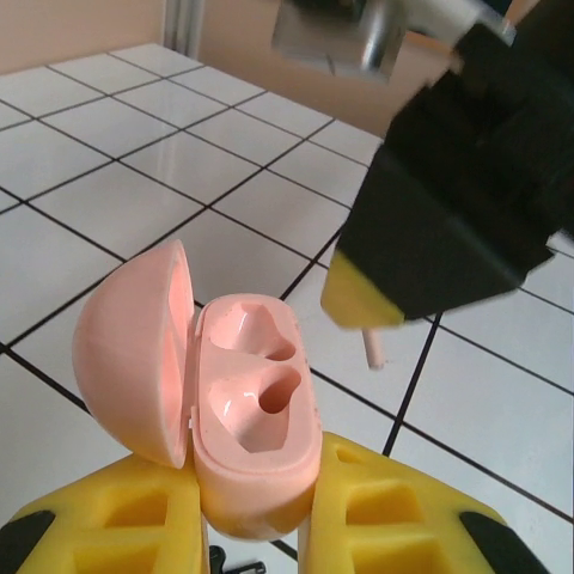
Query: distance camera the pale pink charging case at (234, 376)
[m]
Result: Maybe 0.082 metres.
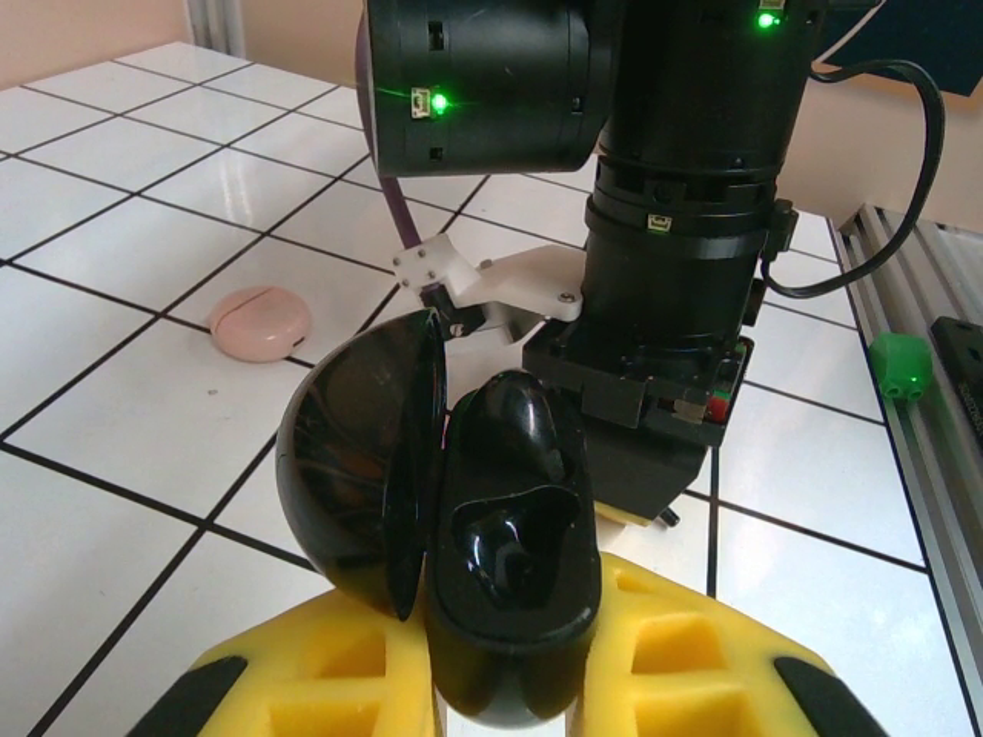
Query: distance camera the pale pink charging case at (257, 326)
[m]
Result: Maybe 0.301 metres.
